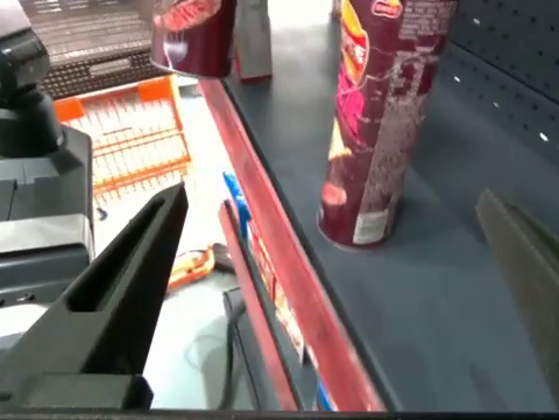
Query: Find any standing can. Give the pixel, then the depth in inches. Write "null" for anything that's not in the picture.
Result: column 386, row 117, 9.5 in
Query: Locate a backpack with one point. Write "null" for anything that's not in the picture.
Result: null
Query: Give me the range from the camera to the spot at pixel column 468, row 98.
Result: 19.2 in.
